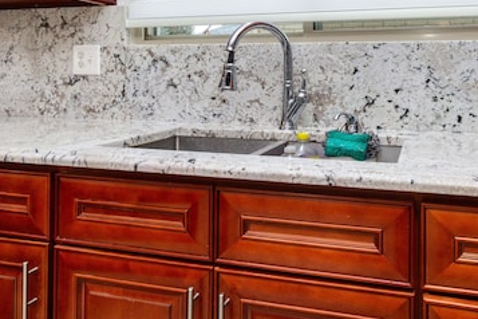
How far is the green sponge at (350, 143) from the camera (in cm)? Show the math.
Edges: (324, 142), (370, 147)
Real size ≈ 13.1 cm
Apparent size = √((370 - 324)² + (147 - 142)²) = 46 px
Focal length ≈ 490 px
Distance from the camera = focal length · real size / apparent size = 490 · 13.1 / 46 = 139.5 cm
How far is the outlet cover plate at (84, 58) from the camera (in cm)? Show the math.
Edges: (86, 44), (86, 75)
Real size ≈ 12.1 cm
Apparent size = 75 - 44 = 31 px
Distance from the camera = focal length · real size / apparent size = 490 · 12.1 / 31 = 191.3 cm
